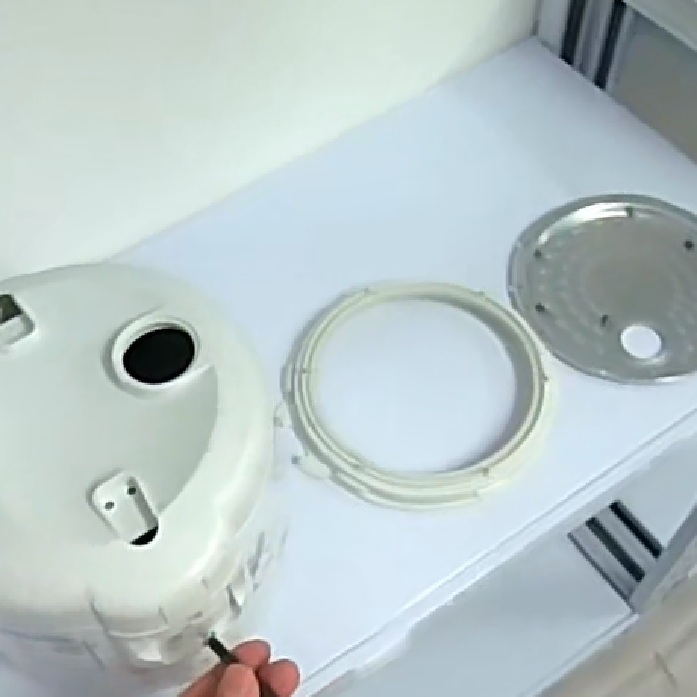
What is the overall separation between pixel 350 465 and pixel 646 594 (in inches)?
37.47

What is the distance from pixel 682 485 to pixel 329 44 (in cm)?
90.9

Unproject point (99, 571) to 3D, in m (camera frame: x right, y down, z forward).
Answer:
(-0.117, 0.105, 0.424)

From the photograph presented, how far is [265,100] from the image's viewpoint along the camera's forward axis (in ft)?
3.037

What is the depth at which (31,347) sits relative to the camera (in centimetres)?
49.8

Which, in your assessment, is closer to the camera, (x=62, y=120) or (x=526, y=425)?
(x=526, y=425)

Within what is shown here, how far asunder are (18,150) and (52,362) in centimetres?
45.1

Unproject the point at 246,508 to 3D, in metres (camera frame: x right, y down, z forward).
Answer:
(-0.053, 0.083, 0.472)

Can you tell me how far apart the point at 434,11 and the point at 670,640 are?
3.764 feet

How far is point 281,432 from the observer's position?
69.6 cm

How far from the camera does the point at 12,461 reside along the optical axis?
1.475 feet

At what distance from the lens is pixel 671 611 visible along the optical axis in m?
1.577

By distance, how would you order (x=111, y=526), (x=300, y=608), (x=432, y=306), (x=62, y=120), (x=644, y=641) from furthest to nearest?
(x=644, y=641), (x=62, y=120), (x=432, y=306), (x=300, y=608), (x=111, y=526)

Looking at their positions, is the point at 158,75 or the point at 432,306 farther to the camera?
the point at 158,75

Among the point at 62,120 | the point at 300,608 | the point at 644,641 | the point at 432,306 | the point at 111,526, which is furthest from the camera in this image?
the point at 644,641

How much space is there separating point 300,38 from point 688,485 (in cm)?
92.6

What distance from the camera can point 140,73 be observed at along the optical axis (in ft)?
2.885

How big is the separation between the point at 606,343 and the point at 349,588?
0.279 m

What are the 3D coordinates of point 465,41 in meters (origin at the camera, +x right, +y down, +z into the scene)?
(0.115, -0.301, 0.927)

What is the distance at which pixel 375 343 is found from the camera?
0.748m

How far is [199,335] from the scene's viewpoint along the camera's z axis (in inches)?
19.40

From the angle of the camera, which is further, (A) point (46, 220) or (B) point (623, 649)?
(B) point (623, 649)

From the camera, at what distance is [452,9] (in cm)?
90.2
